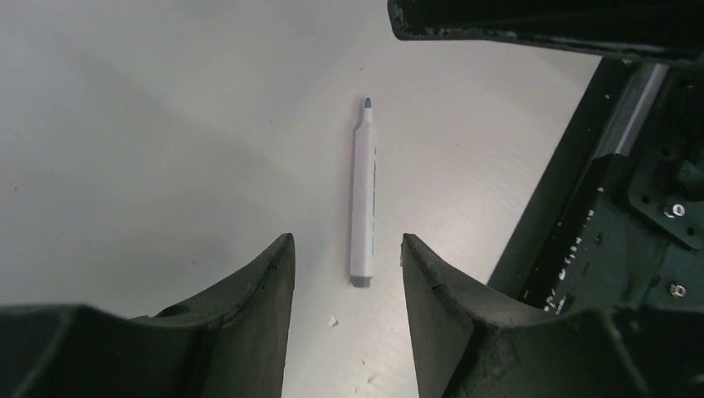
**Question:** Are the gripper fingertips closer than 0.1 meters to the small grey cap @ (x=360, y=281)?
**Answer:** Yes

